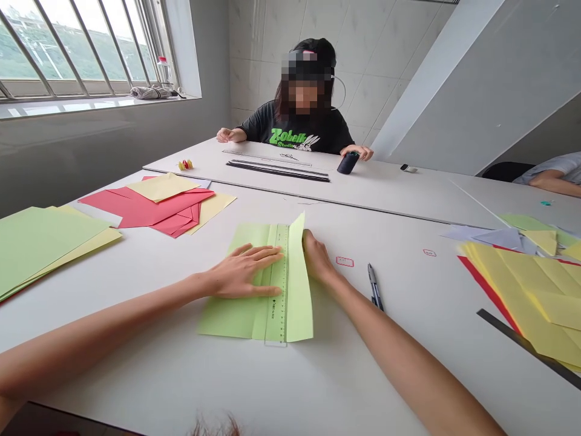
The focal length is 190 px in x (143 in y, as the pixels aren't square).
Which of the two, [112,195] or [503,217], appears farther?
[503,217]

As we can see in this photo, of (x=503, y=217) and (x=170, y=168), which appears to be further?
(x=503, y=217)

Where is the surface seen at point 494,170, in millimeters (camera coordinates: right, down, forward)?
(1421, -439, 1476)

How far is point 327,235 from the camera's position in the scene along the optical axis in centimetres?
48.6

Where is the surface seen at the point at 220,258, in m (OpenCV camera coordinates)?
(-0.145, 0.110, 0.384)

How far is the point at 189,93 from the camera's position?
112.2 cm

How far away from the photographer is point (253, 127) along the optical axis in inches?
38.84

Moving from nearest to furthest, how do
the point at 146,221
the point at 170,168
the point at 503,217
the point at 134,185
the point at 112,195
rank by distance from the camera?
1. the point at 146,221
2. the point at 112,195
3. the point at 134,185
4. the point at 170,168
5. the point at 503,217

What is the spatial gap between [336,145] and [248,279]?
3.129 ft

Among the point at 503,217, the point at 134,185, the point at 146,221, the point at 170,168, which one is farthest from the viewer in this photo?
the point at 503,217

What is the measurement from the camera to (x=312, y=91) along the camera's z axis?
754 millimetres

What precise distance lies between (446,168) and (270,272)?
1.233 meters

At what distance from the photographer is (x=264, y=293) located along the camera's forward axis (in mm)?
308

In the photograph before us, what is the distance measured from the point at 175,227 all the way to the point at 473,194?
1.158 meters

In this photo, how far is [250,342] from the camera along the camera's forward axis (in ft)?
0.864

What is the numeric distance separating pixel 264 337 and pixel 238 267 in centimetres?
13.4

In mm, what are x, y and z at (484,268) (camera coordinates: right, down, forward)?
(456, 158, 498)

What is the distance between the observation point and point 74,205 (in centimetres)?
41.4

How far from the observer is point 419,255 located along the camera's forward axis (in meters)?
0.491

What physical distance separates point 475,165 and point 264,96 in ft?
5.024

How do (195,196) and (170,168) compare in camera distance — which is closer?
(195,196)

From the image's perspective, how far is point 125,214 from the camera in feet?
1.384

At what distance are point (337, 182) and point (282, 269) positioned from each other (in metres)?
0.515
